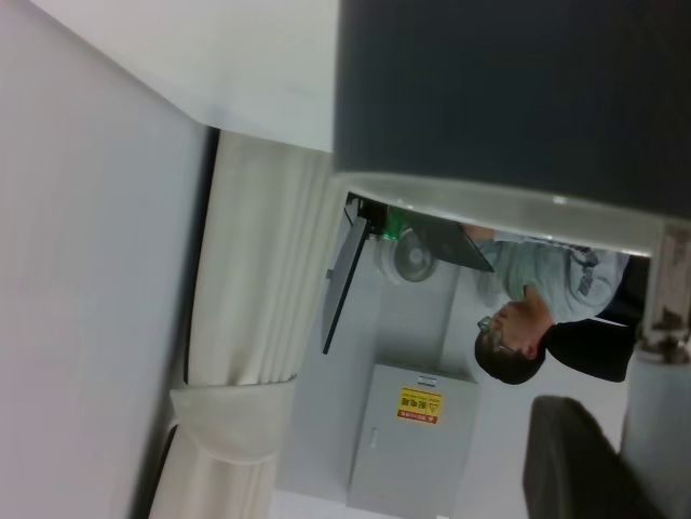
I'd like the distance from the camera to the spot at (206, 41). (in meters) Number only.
0.382
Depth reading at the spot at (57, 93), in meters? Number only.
0.461
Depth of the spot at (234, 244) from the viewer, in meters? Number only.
0.896
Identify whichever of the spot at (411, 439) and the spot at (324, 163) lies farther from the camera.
spot at (411, 439)
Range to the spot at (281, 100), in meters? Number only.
0.528
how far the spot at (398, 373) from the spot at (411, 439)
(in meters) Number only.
0.359
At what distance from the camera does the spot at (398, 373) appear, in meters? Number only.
3.534
